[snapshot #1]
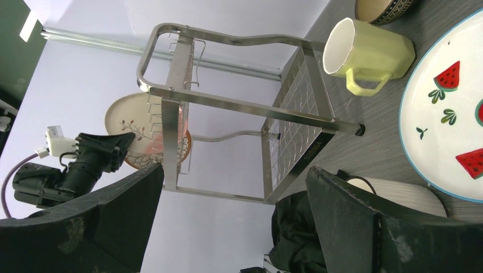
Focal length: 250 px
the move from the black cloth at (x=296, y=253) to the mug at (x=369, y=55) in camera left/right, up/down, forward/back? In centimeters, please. right: 7.6 cm, up: 32.7 cm, back: 11.6 cm
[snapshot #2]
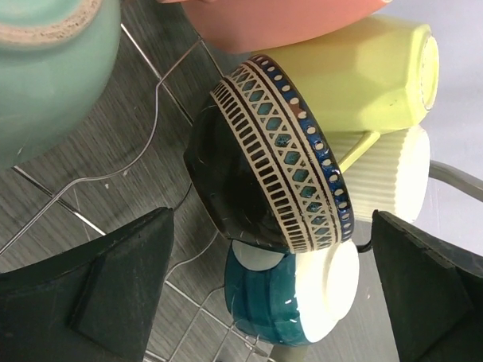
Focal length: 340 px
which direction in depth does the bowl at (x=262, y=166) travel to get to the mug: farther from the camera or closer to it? farther
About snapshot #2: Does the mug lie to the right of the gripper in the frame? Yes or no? yes
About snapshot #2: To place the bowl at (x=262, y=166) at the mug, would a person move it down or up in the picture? down
